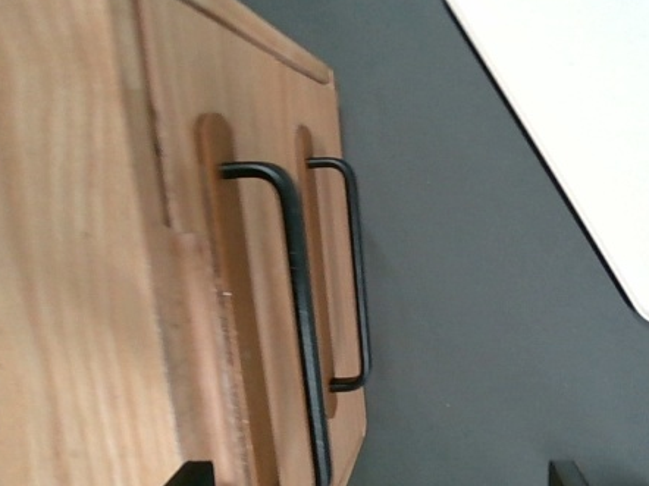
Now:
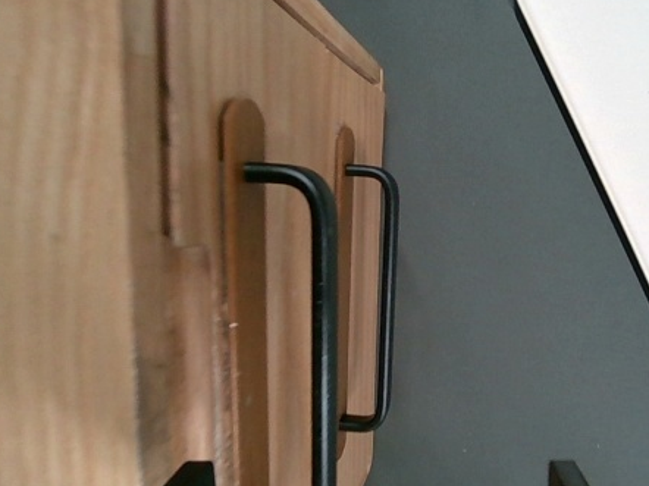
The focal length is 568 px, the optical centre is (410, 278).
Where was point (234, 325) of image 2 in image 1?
[228, 294]
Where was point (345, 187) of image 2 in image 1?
[309, 178]
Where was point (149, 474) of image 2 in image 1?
[178, 409]
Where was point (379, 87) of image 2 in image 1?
[330, 86]
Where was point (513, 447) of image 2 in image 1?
[490, 396]
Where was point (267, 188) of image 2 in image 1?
[241, 183]
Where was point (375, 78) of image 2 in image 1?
[325, 79]
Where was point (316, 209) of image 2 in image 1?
[282, 194]
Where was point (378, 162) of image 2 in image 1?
[336, 153]
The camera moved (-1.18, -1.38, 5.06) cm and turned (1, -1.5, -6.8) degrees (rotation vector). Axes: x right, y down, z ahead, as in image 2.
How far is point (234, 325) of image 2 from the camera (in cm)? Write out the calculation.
In image 1: (228, 294)
Lens distortion: small
Corrected for the turn = (228, 294) rotated by (-1, 1.5, 6.8) degrees = (243, 283)
Shift in y = 283 − 325 = -42 px
Pixels from centre = 283 − 278 = 5 px
Depth = (focal length × move down − pixels from centre × move ahead) / shift = (568 × (-1.38) − 5 × 5.06) / (-42) = (-783.84 − 25.3) / (-42) = -809.14 / (-42) = 19.3 cm
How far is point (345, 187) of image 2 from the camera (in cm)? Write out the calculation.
In image 1: (309, 178)
Lens distortion: small
Corrected for the turn = (309, 178) rotated by (-1, 1.5, 6.8) degrees = (336, 178)
Shift in x = 336 − 345 = -9 px, too small to triangulate
Depth by eye ≈ 33.6 cm
